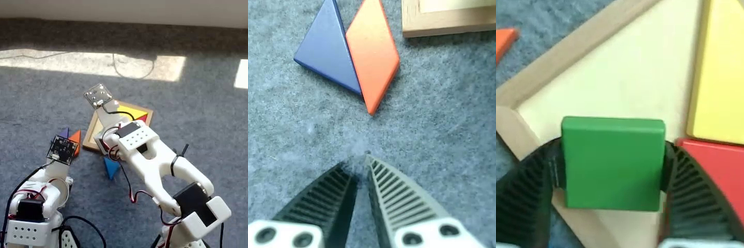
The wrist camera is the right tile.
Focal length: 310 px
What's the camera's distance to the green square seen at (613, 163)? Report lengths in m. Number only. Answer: 0.113
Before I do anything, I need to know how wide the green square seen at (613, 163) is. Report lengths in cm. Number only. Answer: 3.5
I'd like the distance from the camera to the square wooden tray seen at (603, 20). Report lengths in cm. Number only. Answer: 13.1
